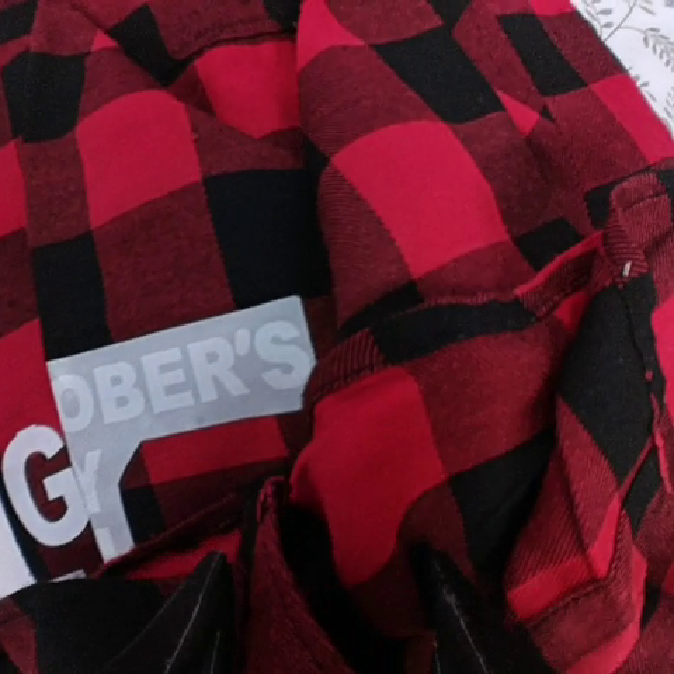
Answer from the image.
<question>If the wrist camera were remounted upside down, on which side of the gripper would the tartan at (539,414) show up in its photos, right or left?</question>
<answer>left</answer>
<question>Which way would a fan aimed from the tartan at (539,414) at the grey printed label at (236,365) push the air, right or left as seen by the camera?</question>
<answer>left</answer>
